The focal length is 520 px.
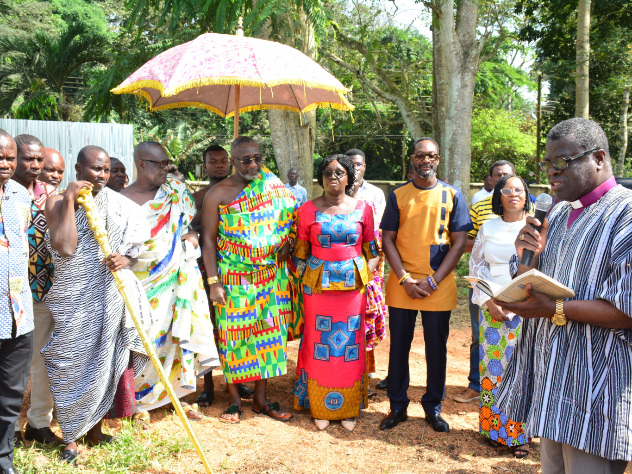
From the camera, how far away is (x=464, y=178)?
1057 cm

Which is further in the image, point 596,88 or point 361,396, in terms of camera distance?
point 596,88

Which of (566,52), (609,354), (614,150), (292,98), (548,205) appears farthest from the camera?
(614,150)

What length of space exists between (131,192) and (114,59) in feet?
32.1

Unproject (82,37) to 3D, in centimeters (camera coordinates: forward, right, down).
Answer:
(1593, -707, -606)

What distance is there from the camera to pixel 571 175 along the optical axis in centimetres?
211

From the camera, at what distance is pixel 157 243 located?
3.99 m

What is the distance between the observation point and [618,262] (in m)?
1.96

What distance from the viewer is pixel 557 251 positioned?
7.60 feet

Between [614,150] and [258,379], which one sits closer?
[258,379]

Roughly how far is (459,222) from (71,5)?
3209 cm

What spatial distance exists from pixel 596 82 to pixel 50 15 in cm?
2333

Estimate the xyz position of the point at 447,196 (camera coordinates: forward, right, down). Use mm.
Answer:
(4077, 1032, -323)

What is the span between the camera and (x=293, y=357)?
5.79m

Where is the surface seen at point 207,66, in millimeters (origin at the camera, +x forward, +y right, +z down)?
(3809, -792, -1243)

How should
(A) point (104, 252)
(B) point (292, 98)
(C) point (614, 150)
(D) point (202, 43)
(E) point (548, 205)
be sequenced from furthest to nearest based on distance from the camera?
(C) point (614, 150)
(B) point (292, 98)
(D) point (202, 43)
(A) point (104, 252)
(E) point (548, 205)

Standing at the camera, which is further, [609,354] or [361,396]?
[361,396]

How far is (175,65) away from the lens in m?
3.84

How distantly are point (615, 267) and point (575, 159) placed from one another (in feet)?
1.50

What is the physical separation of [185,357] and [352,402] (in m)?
1.39

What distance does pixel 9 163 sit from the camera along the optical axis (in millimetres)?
3066

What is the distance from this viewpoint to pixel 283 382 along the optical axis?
5.08 m

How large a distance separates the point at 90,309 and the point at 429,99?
63.4ft
